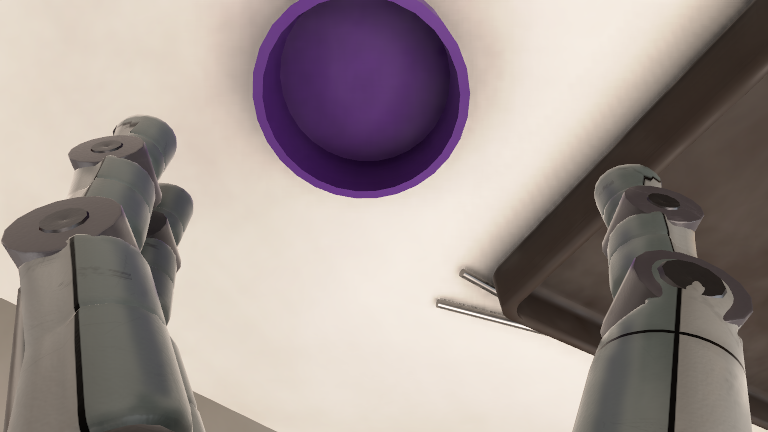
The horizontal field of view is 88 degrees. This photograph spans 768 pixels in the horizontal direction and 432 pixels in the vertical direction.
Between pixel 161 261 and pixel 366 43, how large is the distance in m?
0.130

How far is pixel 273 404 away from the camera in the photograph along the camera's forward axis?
35.6 centimetres

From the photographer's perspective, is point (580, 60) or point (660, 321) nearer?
point (660, 321)

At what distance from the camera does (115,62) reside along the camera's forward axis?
0.190 metres

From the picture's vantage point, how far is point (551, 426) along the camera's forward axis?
371 millimetres

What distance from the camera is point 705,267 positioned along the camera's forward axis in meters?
0.081

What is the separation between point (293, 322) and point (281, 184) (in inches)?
4.64

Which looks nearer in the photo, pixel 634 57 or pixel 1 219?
pixel 634 57

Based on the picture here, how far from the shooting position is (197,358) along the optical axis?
1.047 ft

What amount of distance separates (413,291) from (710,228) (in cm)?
18.3

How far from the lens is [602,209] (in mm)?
120

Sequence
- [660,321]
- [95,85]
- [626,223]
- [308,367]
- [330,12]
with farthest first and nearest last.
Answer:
[308,367]
[95,85]
[330,12]
[626,223]
[660,321]

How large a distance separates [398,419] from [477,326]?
0.141 m

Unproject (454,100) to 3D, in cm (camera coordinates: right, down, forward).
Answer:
(3.1, -5.2, 17.7)

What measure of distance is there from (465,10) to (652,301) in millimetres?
149

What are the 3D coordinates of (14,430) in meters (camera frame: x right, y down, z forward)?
(-0.039, 0.023, 0.042)

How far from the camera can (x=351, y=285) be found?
0.271m

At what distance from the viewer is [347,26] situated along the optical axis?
0.582ft

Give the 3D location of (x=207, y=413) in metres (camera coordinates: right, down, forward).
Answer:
(-0.636, 0.712, 1.427)

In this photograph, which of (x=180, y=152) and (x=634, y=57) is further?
(x=180, y=152)

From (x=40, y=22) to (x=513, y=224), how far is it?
0.855ft

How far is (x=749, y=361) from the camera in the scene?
1.002 feet

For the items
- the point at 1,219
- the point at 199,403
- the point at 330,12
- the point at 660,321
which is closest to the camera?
the point at 660,321
